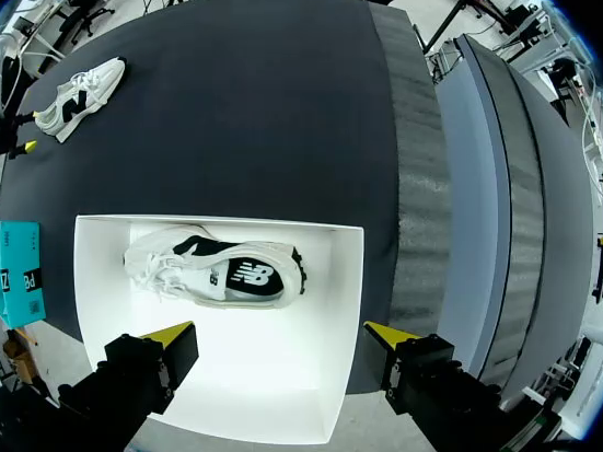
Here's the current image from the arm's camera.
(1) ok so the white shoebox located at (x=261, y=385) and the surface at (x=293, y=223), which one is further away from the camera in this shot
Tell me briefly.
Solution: Looks like the white shoebox located at (x=261, y=385).
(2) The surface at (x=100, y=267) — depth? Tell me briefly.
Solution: Roughly 10.1 in from the viewpoint.
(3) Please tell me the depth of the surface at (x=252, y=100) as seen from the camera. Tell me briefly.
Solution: 14.5 in, roughly.
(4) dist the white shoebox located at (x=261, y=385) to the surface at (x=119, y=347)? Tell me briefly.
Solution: Just about 14.8 in.
